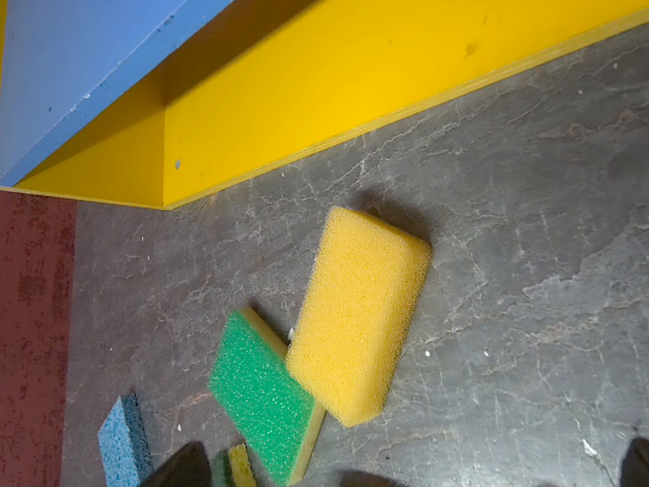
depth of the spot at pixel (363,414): 0.256 meters
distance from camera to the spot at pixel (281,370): 0.314 meters
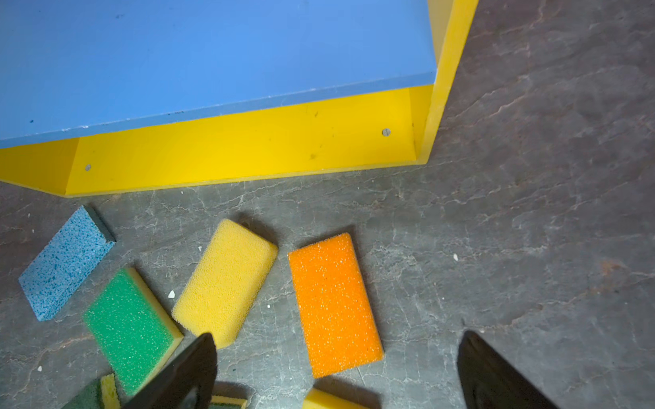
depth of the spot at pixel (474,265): 0.263 meters
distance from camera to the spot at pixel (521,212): 0.264 meters
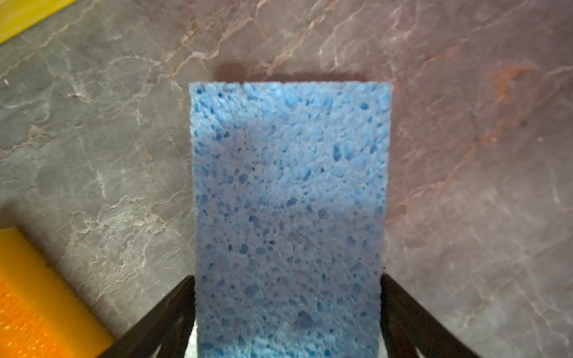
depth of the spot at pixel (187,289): 0.087 meters
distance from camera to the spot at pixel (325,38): 0.088 meters
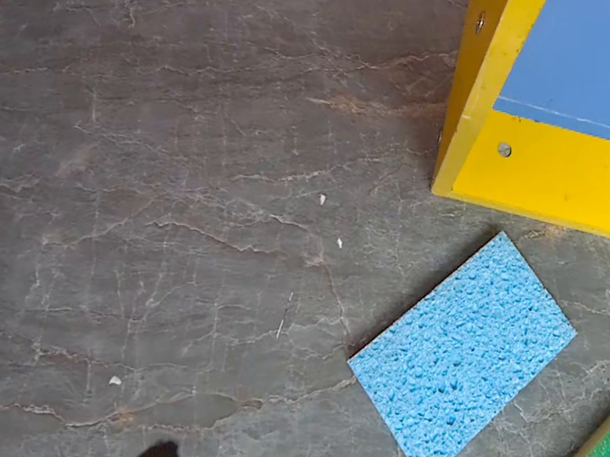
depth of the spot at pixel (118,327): 0.372 meters
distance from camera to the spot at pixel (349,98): 0.394 meters
